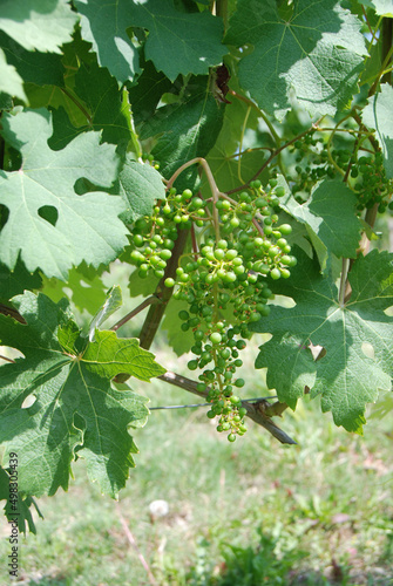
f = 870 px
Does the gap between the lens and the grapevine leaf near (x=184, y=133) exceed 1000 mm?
no
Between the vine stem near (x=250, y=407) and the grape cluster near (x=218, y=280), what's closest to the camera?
the grape cluster
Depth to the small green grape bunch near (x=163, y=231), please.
490 mm
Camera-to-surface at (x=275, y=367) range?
517 mm
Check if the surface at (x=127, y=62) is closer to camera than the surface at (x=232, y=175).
yes
